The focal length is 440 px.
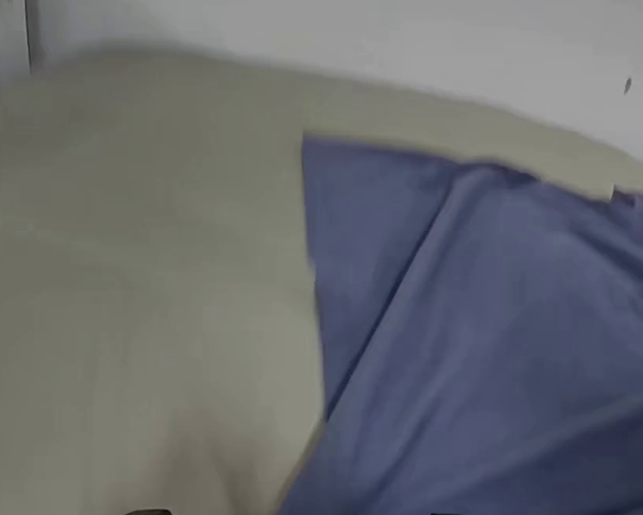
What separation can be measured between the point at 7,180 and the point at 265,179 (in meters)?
0.287

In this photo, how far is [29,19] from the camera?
0.957 metres

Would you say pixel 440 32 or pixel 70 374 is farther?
pixel 440 32

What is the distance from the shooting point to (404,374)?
0.270 meters

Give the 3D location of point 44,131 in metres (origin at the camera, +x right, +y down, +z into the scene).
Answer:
(-0.367, -0.185, 0.517)

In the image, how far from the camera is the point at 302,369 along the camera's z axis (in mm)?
268

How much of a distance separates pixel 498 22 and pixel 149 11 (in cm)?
85.3

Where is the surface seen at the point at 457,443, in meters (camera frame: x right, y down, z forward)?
(0.080, 0.106, 0.235)

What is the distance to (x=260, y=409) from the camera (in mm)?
240

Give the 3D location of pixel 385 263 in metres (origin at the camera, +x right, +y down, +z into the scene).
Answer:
(0.052, 0.004, 0.364)

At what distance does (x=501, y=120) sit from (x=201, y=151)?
692 mm

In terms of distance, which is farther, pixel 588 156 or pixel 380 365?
pixel 588 156

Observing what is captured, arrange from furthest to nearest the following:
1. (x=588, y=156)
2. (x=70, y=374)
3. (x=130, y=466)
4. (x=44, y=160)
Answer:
(x=588, y=156)
(x=44, y=160)
(x=70, y=374)
(x=130, y=466)

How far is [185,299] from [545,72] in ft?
3.684

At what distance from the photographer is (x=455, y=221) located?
1.418ft

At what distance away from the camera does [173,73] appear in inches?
30.92

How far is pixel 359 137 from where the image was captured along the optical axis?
609 mm

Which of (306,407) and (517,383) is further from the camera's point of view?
(517,383)

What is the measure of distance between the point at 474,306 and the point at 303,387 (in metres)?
0.158

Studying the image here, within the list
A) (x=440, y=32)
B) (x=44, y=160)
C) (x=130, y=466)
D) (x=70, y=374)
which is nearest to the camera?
(x=130, y=466)

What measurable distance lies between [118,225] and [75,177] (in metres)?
0.119

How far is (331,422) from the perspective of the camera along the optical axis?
23.7cm

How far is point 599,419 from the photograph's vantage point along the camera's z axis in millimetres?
259
